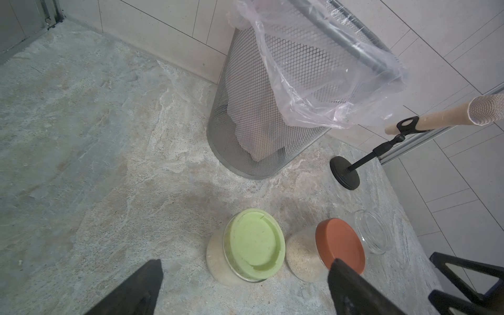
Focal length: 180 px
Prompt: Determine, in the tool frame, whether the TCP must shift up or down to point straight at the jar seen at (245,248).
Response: Down.

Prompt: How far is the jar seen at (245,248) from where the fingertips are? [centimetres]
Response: 12.2 cm.

